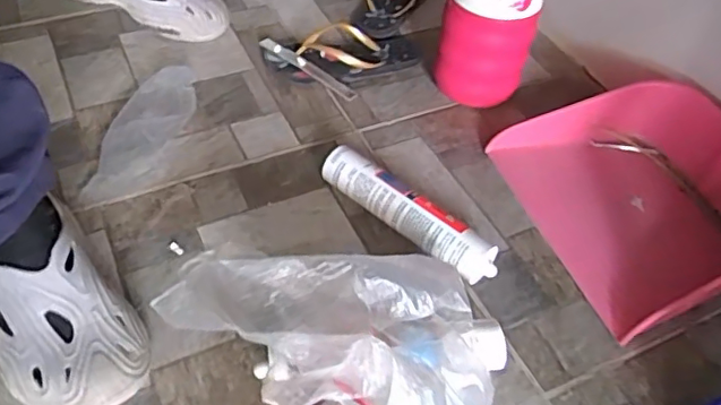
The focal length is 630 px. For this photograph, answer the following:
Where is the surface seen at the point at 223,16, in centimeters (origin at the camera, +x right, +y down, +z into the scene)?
(-20.8, -28.2, 95.7)

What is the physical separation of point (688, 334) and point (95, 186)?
690 mm

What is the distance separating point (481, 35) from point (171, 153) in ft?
1.36

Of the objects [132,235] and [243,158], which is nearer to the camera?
[132,235]

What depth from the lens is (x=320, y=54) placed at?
919 mm

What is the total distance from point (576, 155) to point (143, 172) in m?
0.55

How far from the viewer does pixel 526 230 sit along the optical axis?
74.1cm

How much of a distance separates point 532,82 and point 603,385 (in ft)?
1.69

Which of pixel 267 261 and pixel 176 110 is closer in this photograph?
pixel 267 261

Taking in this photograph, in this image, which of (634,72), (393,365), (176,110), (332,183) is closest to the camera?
(393,365)

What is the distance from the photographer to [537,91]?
3.218 ft

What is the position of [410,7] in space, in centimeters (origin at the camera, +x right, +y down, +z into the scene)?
(8.2, -32.3, 104.6)

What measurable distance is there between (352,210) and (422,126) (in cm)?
18.8

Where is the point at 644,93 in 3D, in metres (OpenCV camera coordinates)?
(0.391, -0.151, 0.878)

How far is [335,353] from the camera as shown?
0.45 m

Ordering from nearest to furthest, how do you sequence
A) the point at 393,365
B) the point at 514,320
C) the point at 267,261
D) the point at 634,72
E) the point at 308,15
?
1. the point at 393,365
2. the point at 267,261
3. the point at 514,320
4. the point at 634,72
5. the point at 308,15

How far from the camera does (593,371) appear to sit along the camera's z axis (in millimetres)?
637

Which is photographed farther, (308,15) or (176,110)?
(308,15)

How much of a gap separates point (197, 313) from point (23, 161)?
18.7 centimetres

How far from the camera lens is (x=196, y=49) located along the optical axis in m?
0.95

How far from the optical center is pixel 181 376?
23.33 inches

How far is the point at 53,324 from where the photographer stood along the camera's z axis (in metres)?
0.55

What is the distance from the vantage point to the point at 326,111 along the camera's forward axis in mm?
873
